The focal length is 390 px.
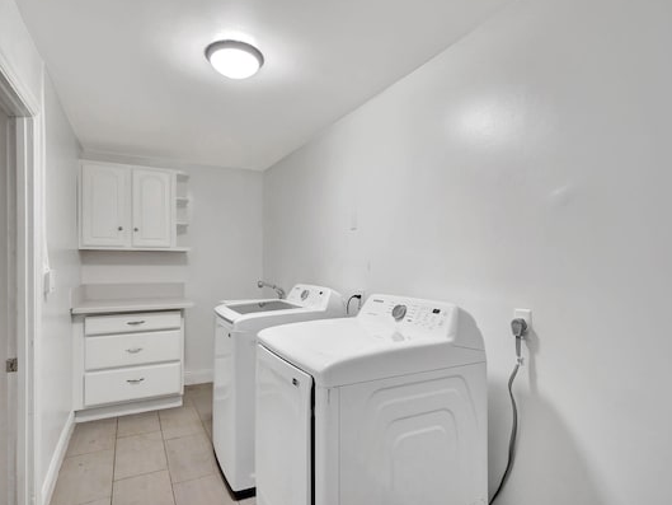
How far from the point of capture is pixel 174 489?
6.82ft

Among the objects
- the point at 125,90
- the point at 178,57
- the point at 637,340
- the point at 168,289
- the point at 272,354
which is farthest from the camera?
the point at 168,289

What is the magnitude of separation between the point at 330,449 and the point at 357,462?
10cm

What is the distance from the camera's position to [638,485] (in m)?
1.13

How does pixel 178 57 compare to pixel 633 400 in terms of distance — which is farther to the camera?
pixel 178 57

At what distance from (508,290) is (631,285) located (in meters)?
0.40

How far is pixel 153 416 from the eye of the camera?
303 centimetres

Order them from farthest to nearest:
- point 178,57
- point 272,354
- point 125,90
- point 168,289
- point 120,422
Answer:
point 168,289, point 120,422, point 125,90, point 178,57, point 272,354

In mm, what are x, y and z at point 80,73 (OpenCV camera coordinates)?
(-1323, -926, 1952)

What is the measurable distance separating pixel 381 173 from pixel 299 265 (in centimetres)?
129

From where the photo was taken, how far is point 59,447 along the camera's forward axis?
7.36 ft

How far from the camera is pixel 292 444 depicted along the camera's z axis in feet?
4.18

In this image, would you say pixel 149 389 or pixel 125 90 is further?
pixel 149 389

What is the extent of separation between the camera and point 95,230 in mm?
3114

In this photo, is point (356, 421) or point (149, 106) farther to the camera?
point (149, 106)

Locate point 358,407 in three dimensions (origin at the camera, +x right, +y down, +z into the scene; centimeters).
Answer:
(7, 47, 118)

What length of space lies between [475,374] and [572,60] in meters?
1.10

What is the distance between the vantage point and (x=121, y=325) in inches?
118

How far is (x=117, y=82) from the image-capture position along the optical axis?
206 centimetres

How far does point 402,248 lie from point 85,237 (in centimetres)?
260

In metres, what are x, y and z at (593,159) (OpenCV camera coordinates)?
(0.79, -0.29, 1.22)

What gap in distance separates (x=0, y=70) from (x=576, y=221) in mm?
1960

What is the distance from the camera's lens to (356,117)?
244cm
